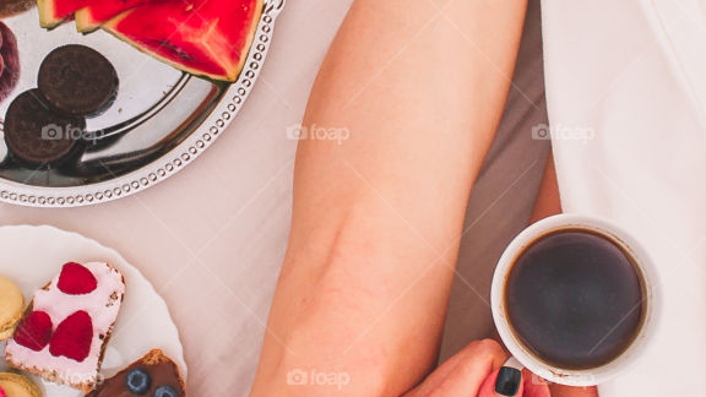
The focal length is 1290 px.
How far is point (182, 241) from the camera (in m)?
0.78
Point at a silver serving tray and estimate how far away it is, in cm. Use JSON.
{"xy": [146, 85], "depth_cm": 76.5}
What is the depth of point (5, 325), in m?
0.76
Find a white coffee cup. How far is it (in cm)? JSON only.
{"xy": [526, 352], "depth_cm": 63.9}
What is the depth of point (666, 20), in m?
0.69
